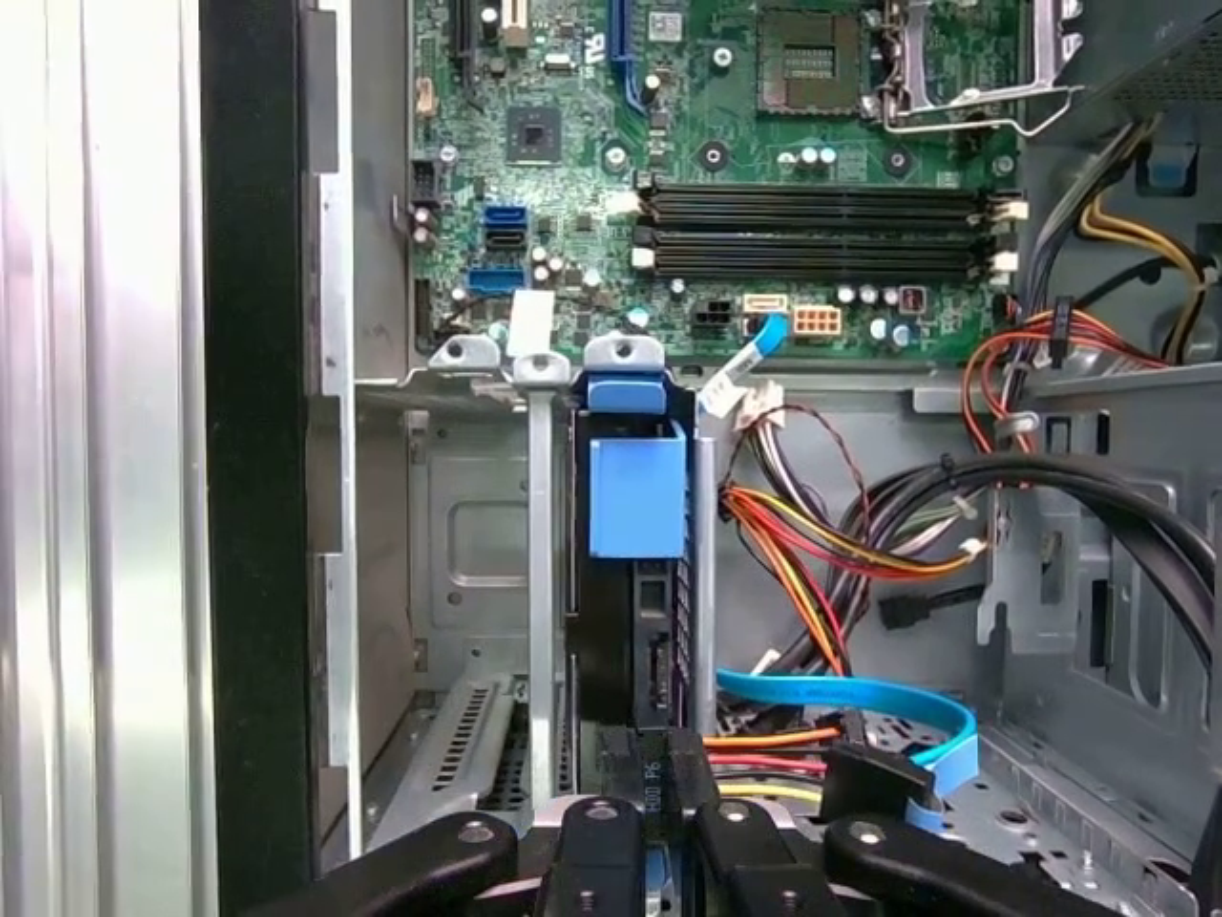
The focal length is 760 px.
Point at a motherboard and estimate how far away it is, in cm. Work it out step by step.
Pixel: (684, 167)
Edges: (411, 181), (1014, 181)
Apparent size = 1014 - 411 = 603 px
Physical size ≈ 24.2 cm
Distance from the camera = focal length × physical size / apparent size = 760 × 24.2 / 603 = 30.5 cm
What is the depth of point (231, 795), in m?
0.15
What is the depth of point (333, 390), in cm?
15.2
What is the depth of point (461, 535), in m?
0.32
